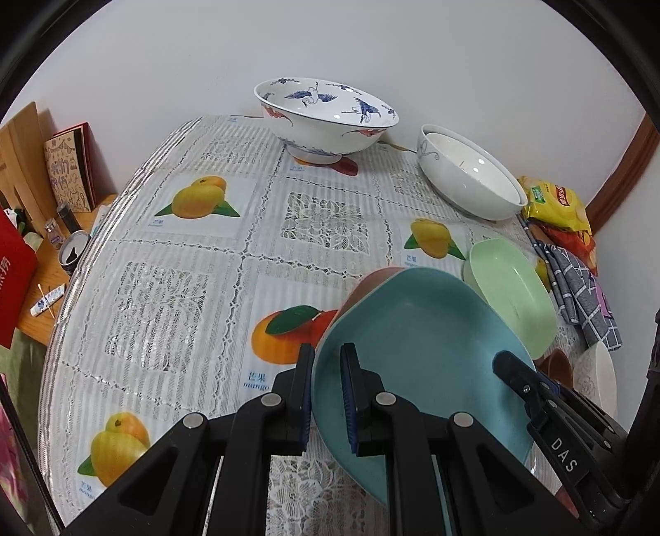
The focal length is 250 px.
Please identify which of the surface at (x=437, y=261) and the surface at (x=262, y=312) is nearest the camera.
the surface at (x=262, y=312)
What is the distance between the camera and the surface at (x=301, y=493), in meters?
0.120 metres
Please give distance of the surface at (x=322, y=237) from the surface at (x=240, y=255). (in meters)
0.075 metres
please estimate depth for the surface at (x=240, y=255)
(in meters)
0.198 metres
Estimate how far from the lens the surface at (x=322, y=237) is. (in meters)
0.226 metres
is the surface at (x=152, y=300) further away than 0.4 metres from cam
no
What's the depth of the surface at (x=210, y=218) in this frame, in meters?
0.211 metres
